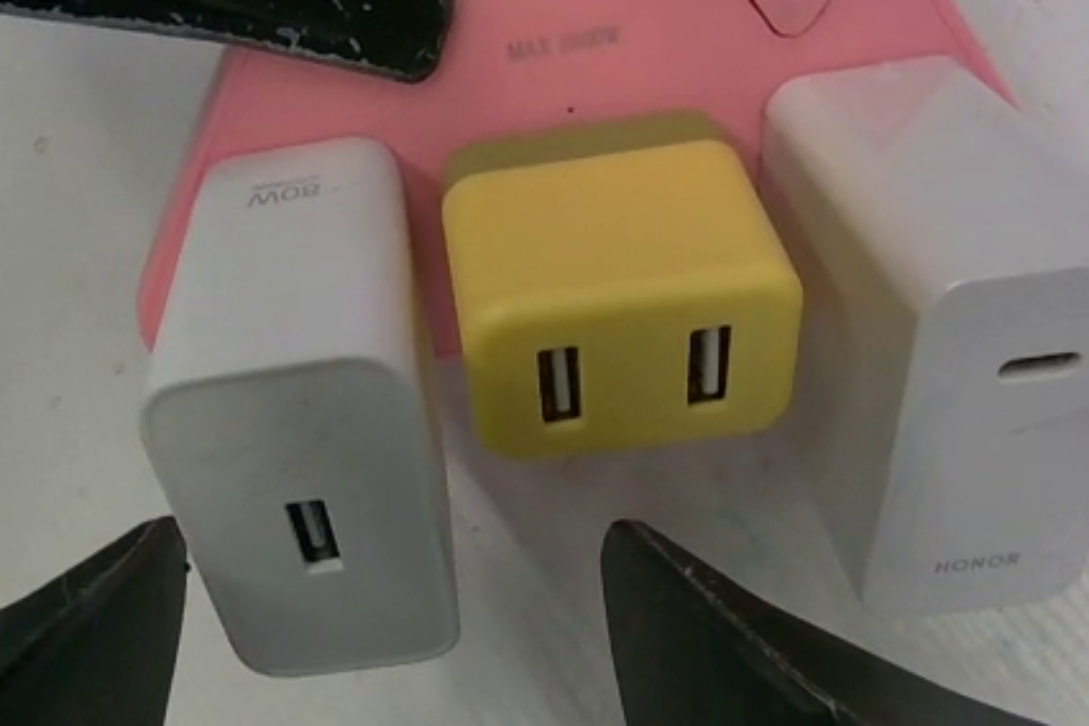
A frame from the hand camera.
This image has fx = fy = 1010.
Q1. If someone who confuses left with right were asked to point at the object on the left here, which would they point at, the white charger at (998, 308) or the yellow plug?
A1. the white charger

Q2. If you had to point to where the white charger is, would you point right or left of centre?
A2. right

